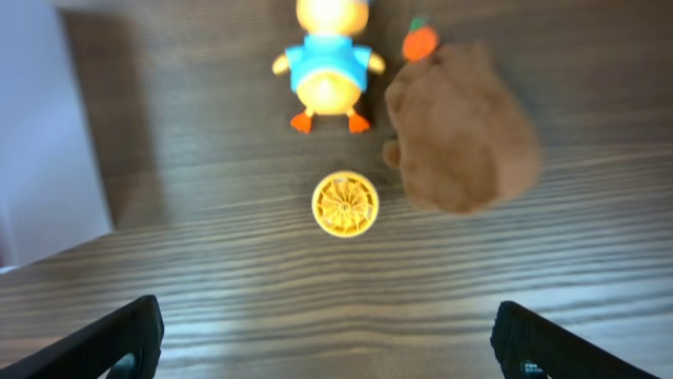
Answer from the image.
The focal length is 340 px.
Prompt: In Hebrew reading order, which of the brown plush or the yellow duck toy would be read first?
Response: The brown plush.

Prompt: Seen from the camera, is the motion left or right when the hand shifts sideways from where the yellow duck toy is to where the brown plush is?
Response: Right.

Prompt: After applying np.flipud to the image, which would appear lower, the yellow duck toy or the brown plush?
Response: The yellow duck toy.

